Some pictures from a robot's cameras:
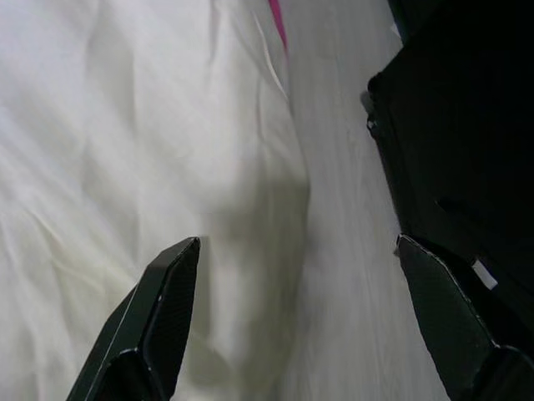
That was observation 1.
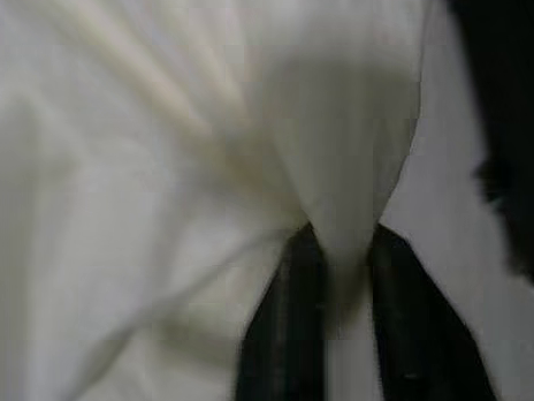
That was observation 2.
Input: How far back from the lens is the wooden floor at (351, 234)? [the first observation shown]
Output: ~634 millimetres.
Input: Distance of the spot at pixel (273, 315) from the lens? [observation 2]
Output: ~77 millimetres.
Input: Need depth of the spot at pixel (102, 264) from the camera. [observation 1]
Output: ~119 millimetres.
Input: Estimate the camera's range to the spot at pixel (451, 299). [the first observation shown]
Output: ~79 millimetres.
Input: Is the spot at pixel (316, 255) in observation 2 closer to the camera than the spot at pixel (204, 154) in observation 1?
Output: Yes.
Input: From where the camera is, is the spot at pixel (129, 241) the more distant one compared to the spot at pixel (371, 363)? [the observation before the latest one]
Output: No.
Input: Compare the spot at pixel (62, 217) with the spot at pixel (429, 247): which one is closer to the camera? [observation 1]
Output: The spot at pixel (429, 247).
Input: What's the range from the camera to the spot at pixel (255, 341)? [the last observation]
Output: ~74 millimetres.
